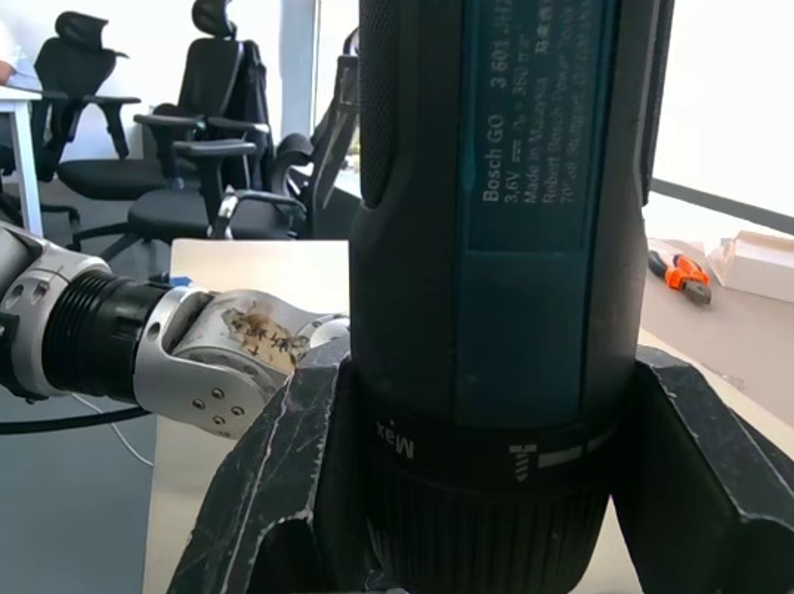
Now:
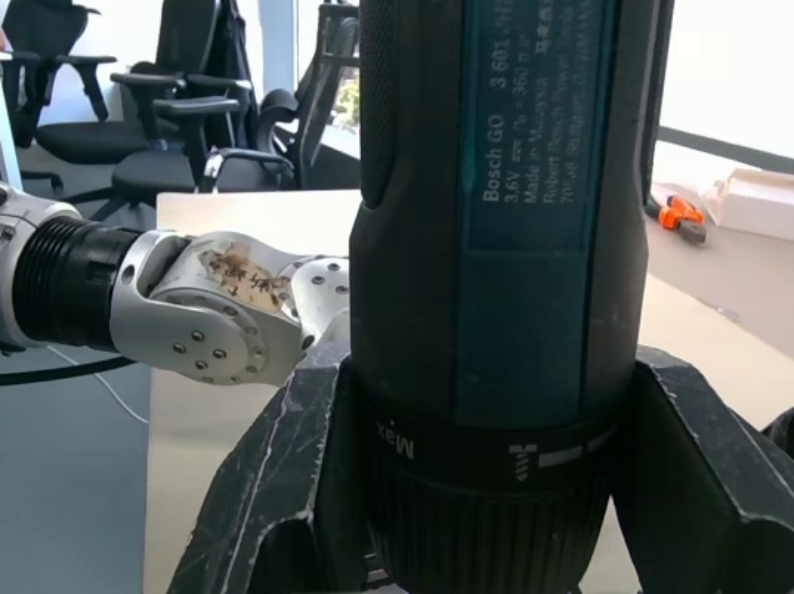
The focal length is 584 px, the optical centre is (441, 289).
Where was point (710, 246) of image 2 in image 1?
[715, 308]
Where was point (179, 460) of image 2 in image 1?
[184, 517]
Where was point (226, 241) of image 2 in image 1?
[249, 300]
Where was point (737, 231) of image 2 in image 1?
[742, 293]
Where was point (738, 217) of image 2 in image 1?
[744, 280]
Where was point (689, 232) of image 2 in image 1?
[695, 293]
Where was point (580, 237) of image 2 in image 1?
on the gripper
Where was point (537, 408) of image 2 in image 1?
on the gripper
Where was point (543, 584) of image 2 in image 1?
on the gripper
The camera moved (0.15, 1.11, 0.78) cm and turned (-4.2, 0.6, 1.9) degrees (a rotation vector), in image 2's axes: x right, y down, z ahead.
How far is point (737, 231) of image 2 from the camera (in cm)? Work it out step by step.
In image 1: (742, 293)
Lens distortion: small
With the camera's turn undone = (742, 293) rotated by (4.2, -0.6, -1.9) degrees = (734, 240)
Disparity in y = 240 - 231 = 9 px, too small to triangulate
Depth by eye: about 69.8 cm
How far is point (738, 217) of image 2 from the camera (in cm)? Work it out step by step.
In image 1: (744, 280)
Lens distortion: small
With the camera's turn undone = (744, 280) rotated by (4.2, -0.6, -1.9) degrees = (736, 227)
Disparity in y = 227 - 217 = 10 px
Pixels from centre = 227 - 289 = -62 px
Depth = (focal length * move down - pixels from centre * move ahead) / disparity = (584 * 1.11 - (-62) * 0.78) / 10 = (648.24 - (-48.36)) / 10 = 696.6 / 10 = 69.7 cm
